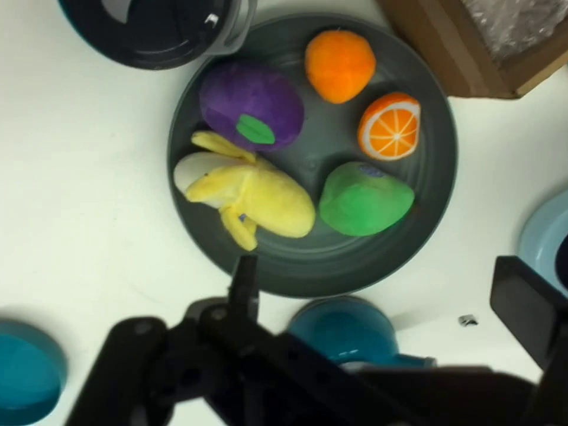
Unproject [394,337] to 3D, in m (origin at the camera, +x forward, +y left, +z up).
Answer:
(0.426, -0.109, -0.123)

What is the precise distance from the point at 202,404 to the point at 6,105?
0.357 m

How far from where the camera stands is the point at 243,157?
35.9cm

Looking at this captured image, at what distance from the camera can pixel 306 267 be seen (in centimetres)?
42.6

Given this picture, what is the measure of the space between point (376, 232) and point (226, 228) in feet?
0.425

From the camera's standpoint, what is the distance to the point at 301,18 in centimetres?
33.9

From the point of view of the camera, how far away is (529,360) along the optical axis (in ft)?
1.624

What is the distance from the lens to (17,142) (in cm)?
37.9

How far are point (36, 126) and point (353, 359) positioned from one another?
0.342 meters

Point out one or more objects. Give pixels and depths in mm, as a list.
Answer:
- lid [164,35]: 282 mm
- blue kettle [345,328]: 403 mm

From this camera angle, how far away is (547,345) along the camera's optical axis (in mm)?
125

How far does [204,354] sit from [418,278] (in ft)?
1.231

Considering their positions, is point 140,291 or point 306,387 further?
point 140,291

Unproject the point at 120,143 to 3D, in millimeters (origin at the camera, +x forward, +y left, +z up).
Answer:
(385, 144, 61)

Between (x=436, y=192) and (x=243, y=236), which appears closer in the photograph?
(x=243, y=236)

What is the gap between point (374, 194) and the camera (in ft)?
1.167

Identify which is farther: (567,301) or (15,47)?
(15,47)

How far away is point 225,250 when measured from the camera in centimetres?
40.2
